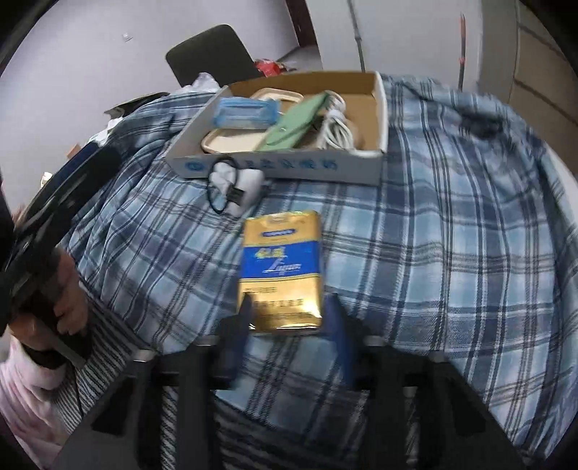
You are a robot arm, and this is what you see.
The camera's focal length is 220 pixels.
does the surface at (x=147, y=324) exceed 7 cm in distance from the camera
True or false?
Answer:
True
Which one is more in the foreground, the surface at (x=323, y=234) or the surface at (x=249, y=114)?
Answer:
The surface at (x=323, y=234)
Determine the distance from the surface at (x=443, y=376) to the surface at (x=374, y=97). Measure in cm.
Answer:
Approximately 31.5 cm
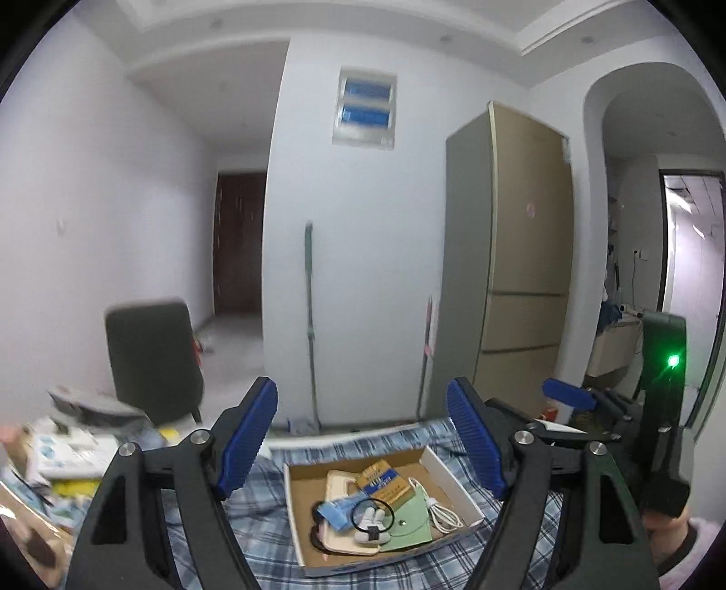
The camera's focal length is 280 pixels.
does the surface at (x=314, y=468) exceed 20 cm in distance from the camera
True or false?
Answer:
True
Which one is more in the foreground, the surface at (x=204, y=373) or the surface at (x=217, y=314)?
Answer:
The surface at (x=204, y=373)
Determine the distance from the surface at (x=204, y=373) to the surface at (x=314, y=468). Measure in cm.
Answer:
Approximately 226.0 cm
